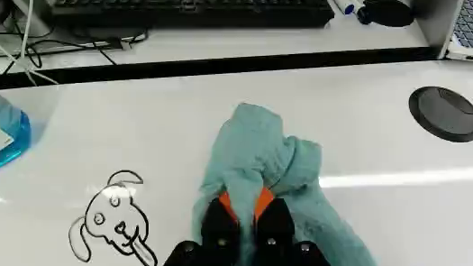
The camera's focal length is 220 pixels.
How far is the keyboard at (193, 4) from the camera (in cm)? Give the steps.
Real span: about 42.4 cm
Edge pixels: (54, 4), (328, 4)
Apparent span = 328 - 54 = 274 px
Distance = focal length * real span / apparent span = 220 * 42.4 / 274 = 34.0 cm
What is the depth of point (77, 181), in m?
0.232
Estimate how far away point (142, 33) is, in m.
0.329
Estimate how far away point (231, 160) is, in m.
0.157
